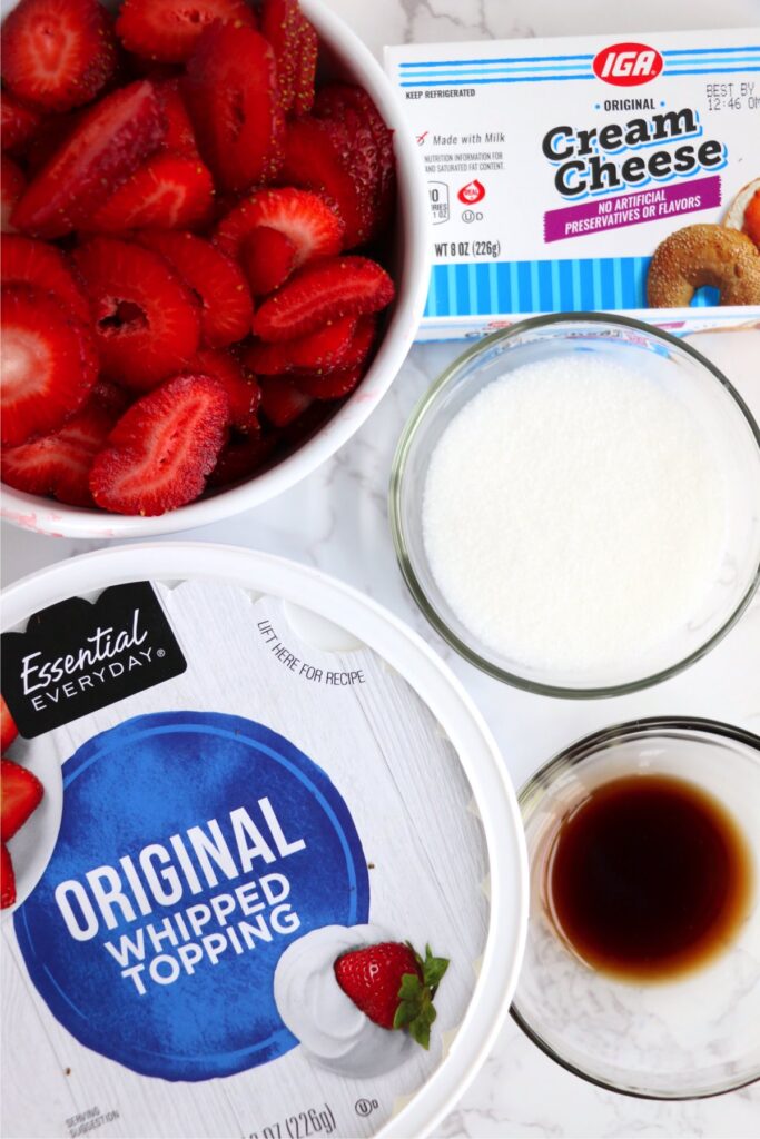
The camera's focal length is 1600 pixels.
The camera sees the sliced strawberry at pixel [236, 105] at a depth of 28.8 centimetres.
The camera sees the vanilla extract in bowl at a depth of 38.4 centimetres.
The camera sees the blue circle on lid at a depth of 33.7 centimetres.
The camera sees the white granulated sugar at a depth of 36.2 centimetres.
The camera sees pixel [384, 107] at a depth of 29.6 centimetres.
